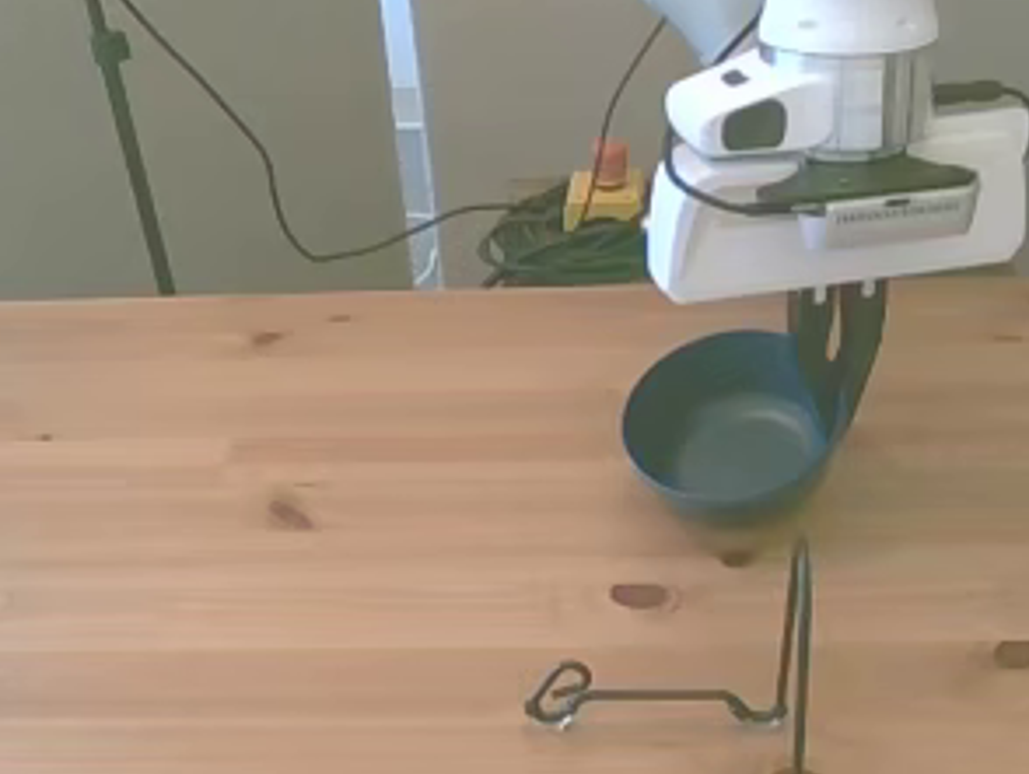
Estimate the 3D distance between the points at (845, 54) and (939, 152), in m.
0.09
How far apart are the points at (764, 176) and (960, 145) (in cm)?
10.6
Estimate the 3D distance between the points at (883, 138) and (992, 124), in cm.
7.7
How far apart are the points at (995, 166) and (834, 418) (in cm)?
15.8
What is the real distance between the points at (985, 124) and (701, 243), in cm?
15.6
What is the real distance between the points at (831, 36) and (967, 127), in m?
0.10
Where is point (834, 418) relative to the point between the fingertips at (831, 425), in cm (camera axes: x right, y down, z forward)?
-0.1, -0.4, -1.5
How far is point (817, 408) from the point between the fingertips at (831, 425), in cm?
2.3
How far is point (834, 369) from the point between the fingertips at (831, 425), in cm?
4.2
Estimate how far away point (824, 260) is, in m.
0.70
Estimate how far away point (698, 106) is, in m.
0.66
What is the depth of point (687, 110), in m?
0.67
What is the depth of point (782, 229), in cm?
69.2
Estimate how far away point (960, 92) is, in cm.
69.3
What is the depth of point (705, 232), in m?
0.68
